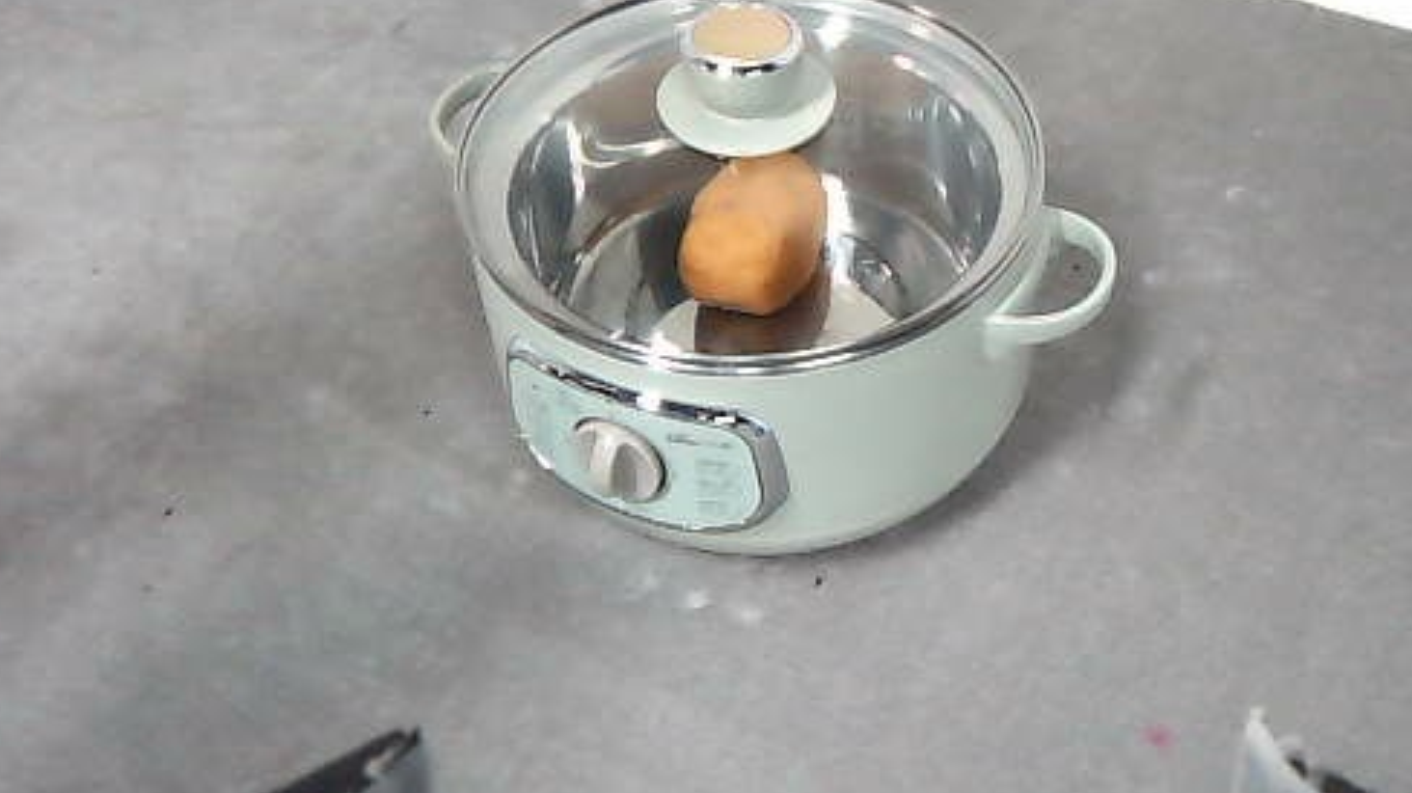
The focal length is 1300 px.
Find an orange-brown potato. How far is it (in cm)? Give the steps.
Pixel: (750, 235)
Edge pixels: (686, 221), (823, 243)
Size in pixels = √((823 - 686)² + (243 - 221)²) = 139 px
Actual size ≈ 6.2 cm
Distance = focal length · actual size / size in pixels = 1300 · 6.2 / 139 = 58.0 cm
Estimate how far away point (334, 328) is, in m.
0.658
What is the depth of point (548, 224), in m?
0.581
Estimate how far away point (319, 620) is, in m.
0.559
